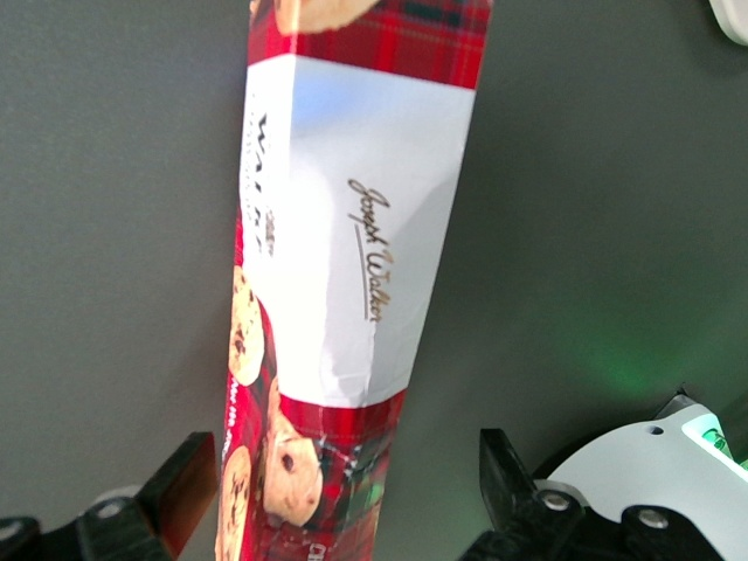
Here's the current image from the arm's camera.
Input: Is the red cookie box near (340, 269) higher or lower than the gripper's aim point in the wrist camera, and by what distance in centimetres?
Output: up 6.7
